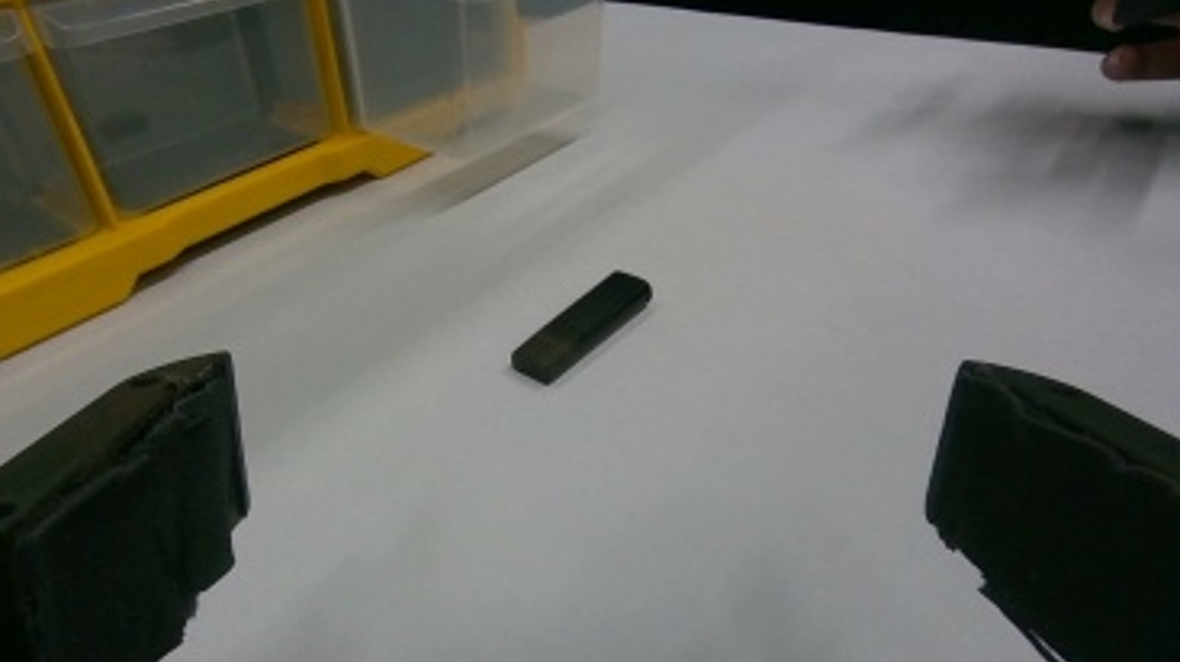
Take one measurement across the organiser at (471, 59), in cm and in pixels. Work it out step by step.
Actual size ≈ 13.0 cm
Edges: (345, 62), (596, 62)
Size in the image = 596 - 345 = 251 px
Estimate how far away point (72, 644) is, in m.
0.060
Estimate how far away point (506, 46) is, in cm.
30.7
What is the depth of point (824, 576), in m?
0.168
